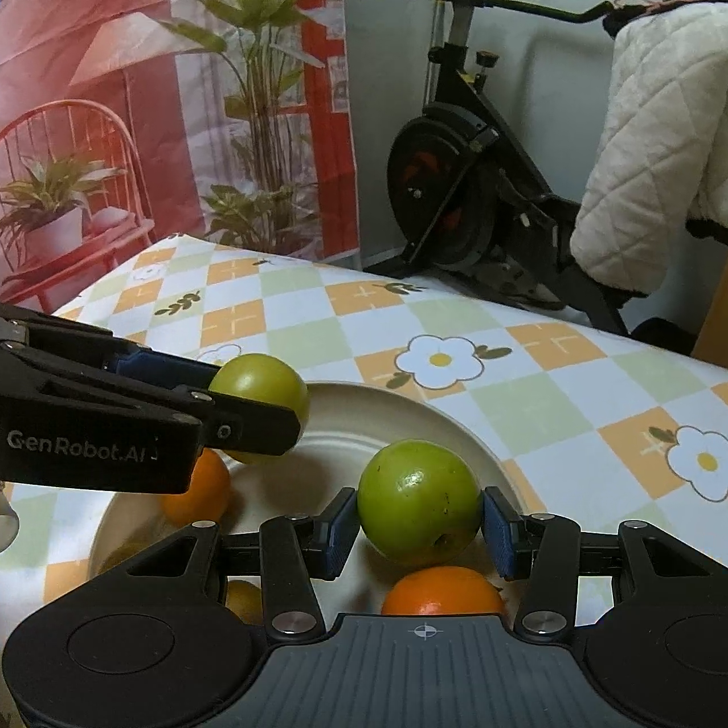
* **the orange at column 441, row 589 distance from lens:** 132mm
* **object width the green apple at column 418, row 494:** 41mm
* **farther target (the green apple at column 418, row 494, the beige plate at column 355, row 420):** The beige plate
